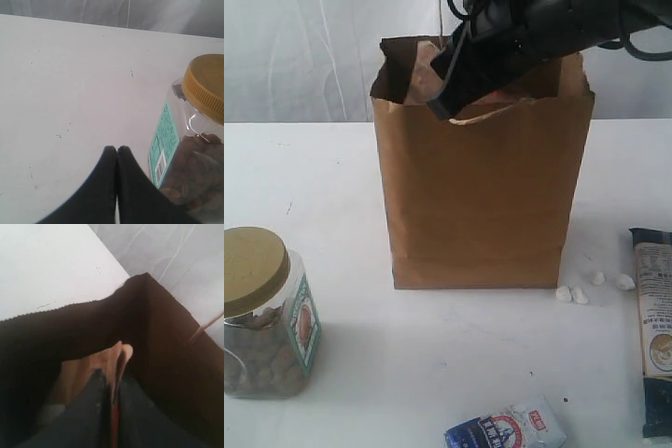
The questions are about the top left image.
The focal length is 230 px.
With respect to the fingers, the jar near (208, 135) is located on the right.
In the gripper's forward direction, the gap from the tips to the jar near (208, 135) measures 5.8 centimetres.
